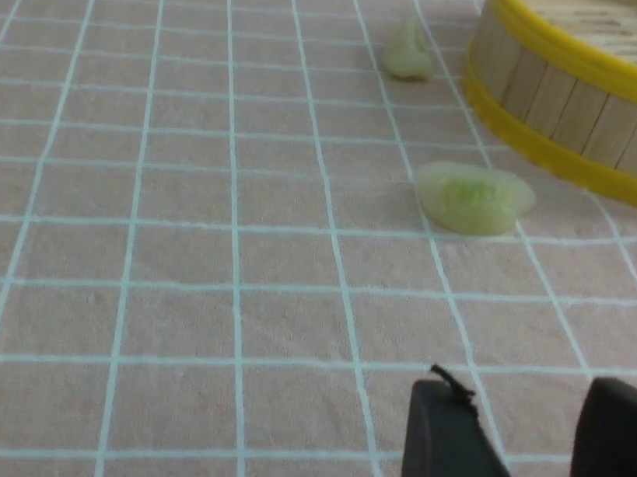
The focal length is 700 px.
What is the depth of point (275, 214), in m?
0.34
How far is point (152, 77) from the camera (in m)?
0.42
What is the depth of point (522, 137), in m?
0.39
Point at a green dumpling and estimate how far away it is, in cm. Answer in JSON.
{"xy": [477, 199], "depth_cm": 34.4}
